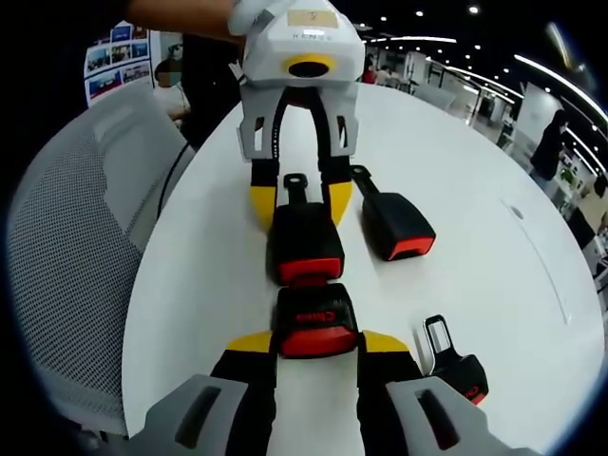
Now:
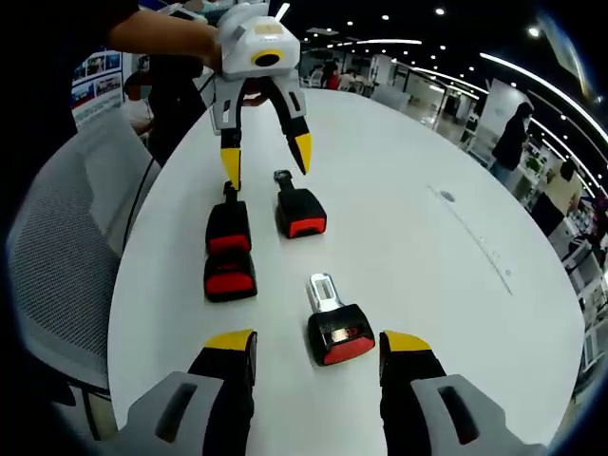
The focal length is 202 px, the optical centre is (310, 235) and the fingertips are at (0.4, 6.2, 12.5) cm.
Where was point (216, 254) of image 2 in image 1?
[293, 284]
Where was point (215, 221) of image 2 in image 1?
[284, 234]
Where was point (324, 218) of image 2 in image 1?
[433, 237]
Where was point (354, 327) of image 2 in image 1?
[476, 385]
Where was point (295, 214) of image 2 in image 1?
[399, 230]
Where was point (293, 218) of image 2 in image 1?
[397, 237]
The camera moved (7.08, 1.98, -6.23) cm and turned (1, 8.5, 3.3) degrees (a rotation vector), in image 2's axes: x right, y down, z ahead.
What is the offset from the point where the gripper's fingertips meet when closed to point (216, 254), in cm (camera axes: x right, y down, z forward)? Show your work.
Same point in image 1: (293, 284)
Lens distortion: too large to triangulate
Estimated depth ≈ 19.9 cm
Right of the camera ≈ -10.1 cm
Down from the camera ≈ 2.0 cm
Offset = (right, down, depth) − fingertips = (-10.1, 2.0, 19.9) − (0.4, 6.2, 12.5) = (-10.5, -4.2, 7.4) cm
Is that point where the fingertips would close? no
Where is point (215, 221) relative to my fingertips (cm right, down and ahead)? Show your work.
Same point in image 1: (284, 234)
Lens distortion: too large to triangulate
Estimated depth ≈ 21.9 cm
Right of the camera ≈ -11.3 cm
Down from the camera ≈ -1.6 cm
Offset = (right, down, depth) − fingertips = (-11.3, -1.6, 21.9) − (0.4, 6.2, 12.5) = (-11.7, -7.8, 9.4) cm
Is that point where the fingertips would close? no
